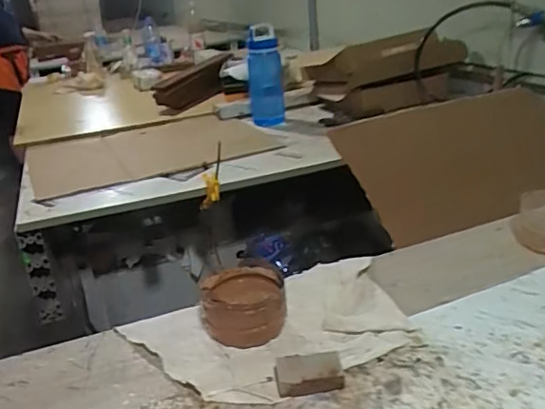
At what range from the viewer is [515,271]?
75.4 centimetres

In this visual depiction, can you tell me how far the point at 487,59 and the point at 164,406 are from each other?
1.512 meters

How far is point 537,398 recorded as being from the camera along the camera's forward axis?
54.4 centimetres

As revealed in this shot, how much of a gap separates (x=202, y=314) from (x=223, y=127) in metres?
1.196

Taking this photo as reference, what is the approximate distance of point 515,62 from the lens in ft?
4.684

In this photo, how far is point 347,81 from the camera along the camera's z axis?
159.6 centimetres

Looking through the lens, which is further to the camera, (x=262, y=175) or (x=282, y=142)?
(x=282, y=142)

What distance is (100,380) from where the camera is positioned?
62.3 centimetres

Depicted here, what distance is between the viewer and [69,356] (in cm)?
66.2

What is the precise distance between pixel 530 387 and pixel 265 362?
0.279m

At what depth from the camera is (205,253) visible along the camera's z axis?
1.730 meters

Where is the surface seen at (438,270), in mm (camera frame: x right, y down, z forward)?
(244, 97, 785)

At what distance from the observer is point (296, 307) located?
723mm

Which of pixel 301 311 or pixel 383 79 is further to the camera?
pixel 383 79

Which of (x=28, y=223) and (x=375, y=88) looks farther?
(x=375, y=88)

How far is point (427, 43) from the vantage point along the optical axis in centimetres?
153.7

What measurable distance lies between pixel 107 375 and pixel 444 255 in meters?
0.515

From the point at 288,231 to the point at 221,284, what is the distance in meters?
1.044

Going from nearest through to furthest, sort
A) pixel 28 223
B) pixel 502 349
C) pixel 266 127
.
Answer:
pixel 502 349 < pixel 28 223 < pixel 266 127

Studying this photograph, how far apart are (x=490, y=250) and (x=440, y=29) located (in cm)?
95.8

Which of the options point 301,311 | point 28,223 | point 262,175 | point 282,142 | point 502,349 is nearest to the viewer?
point 502,349

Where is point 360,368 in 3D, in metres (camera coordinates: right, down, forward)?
(0.099, 0.184, 0.597)

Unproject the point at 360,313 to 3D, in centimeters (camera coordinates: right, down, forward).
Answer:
(11.2, 13.8, 67.7)
